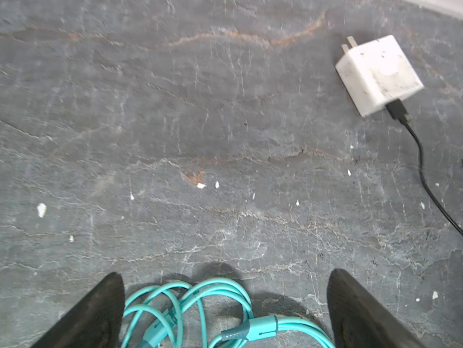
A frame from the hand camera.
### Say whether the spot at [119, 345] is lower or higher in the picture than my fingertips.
lower

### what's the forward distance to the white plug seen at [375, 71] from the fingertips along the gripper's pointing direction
roughly 180 mm

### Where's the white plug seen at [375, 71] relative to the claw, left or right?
right

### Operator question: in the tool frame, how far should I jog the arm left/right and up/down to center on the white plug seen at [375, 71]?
144 mm right / 39 mm up

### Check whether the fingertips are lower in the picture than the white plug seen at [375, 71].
yes

